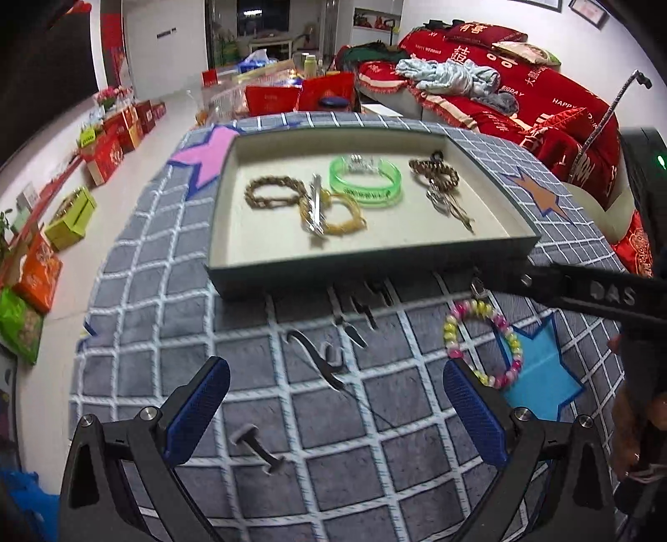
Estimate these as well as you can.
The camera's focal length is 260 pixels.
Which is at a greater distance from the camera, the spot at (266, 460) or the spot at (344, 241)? The spot at (344, 241)
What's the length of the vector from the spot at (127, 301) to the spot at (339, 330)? 17.5 centimeters
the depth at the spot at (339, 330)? 16.3 centimeters
